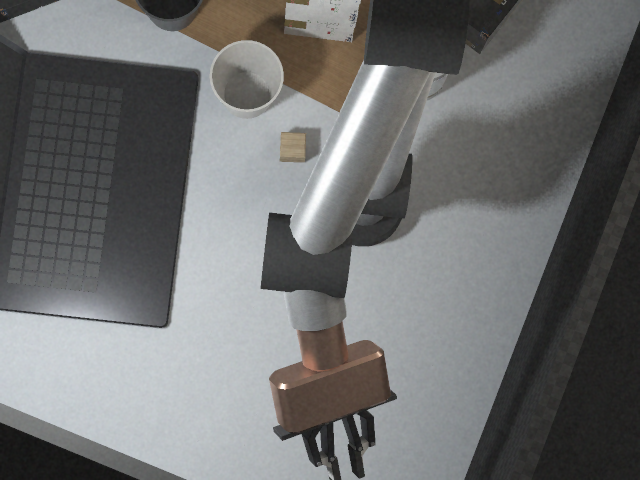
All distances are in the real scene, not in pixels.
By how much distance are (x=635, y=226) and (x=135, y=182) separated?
1.11 meters

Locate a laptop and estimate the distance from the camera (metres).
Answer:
(91, 185), 1.927 metres

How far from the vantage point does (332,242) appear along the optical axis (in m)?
1.49

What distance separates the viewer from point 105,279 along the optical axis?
1.91 m

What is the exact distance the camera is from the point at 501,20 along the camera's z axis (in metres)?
1.93

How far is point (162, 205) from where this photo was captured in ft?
6.32

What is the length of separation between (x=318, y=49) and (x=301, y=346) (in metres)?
0.55

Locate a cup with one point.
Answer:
(246,78)

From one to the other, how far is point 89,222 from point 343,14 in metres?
0.41

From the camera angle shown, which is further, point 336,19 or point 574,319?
point 336,19

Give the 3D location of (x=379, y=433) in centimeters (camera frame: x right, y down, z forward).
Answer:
(7.4, 24.0, 190.3)

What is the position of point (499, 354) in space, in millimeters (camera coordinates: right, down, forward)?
(225, 144, 1926)

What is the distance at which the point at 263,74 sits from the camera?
1958 mm

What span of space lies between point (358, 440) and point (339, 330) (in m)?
0.14

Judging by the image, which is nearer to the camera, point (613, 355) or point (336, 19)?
point (336, 19)

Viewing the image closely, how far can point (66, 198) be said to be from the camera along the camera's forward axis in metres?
1.92

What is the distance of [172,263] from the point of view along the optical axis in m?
1.92

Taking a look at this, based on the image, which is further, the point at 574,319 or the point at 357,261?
the point at 357,261

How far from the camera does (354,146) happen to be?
142.0 centimetres
